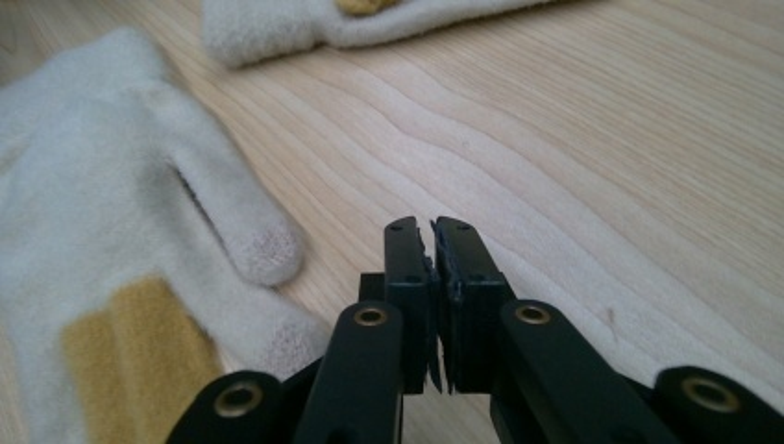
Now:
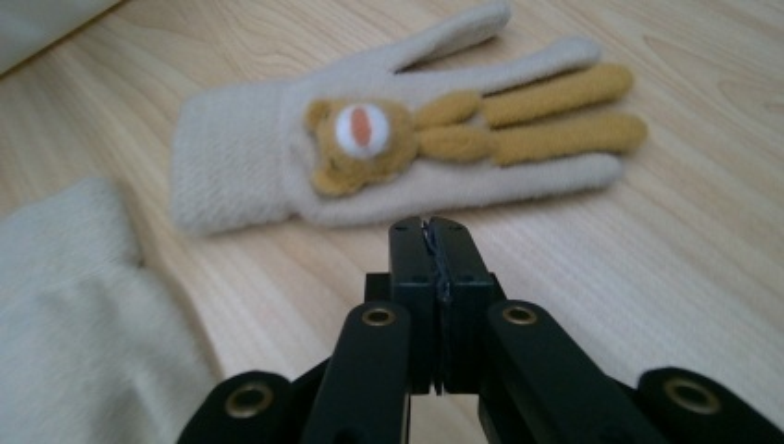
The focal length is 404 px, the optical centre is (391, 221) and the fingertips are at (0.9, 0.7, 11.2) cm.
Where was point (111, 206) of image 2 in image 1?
[146, 45]
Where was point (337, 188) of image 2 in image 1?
[358, 3]
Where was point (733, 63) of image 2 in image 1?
out of view
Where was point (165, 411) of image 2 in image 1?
[204, 175]
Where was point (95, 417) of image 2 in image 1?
[139, 177]
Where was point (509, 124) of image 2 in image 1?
out of view
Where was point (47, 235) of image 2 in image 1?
[88, 64]
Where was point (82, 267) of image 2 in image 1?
[121, 83]
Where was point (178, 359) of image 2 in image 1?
[214, 149]
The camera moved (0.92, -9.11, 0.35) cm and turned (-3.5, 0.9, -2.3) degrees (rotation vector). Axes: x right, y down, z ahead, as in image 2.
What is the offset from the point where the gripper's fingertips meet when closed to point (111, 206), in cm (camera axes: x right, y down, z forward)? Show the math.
In image 1: (146, 45)
Lens distortion: small
With the camera's turn undone = (146, 45) rotated by (3.5, -0.9, 2.3) degrees = (138, 3)
Shift in y = 3 − 206 = -203 px
Pixels from centre = 3 − 221 = -218 px
Depth = (focal length × move down − pixels from centre × move ahead) ÷ shift = (404 × (-9.11) − (-218) × 0.35) ÷ (-203) = (-3680.44 − (-76.3)) ÷ (-203) = -3604.14 ÷ (-203) = 17.8 cm
Right of the camera = (x − centre x) × depth ÷ focal length = (111 − 391) × 17.8 ÷ 404 = -12.3 cm
Down from the camera = (y − centre y) × depth ÷ focal length = (206 − 221) × 17.8 ÷ 404 = -0.7 cm
Offset = (right, down, depth) − fingertips = (-12.3, -0.7, 17.8) − (0.9, 0.7, 11.2) = (-13.2, -1.4, 6.6) cm
Would the fingertips close on that exact spot? no
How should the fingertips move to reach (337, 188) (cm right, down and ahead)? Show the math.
In image 1: (358, 3)
Lens distortion: small
With the camera's turn undone = (358, 3) rotated by (3.5, -0.9, 2.3) degrees = (360, -32)
Shift in y = -32 − 188 = -220 px
Pixels from centre = -32 − 221 = -253 px
Depth = (focal length × move down − pixels from centre × move ahead) ÷ shift = (404 × (-9.11) − (-253) × 0.35) ÷ (-220) = (-3680.44 − (-88.55)) ÷ (-220) = -3591.89 ÷ (-220) = 16.3 cm
Right of the camera = (x − centre x) × depth ÷ focal length = (337 − 391) × 16.3 ÷ 404 = -2.2 cm
Down from the camera = (y − centre y) × depth ÷ focal length = (188 − 221) × 16.3 ÷ 404 = -1.3 cm
Offset = (right, down, depth) − fingertips = (-2.2, -1.3, 16.3) − (0.9, 0.7, 11.2) = (-3.1, -2.0, 5.1) cm
Would the fingertips close on that exact spot? no
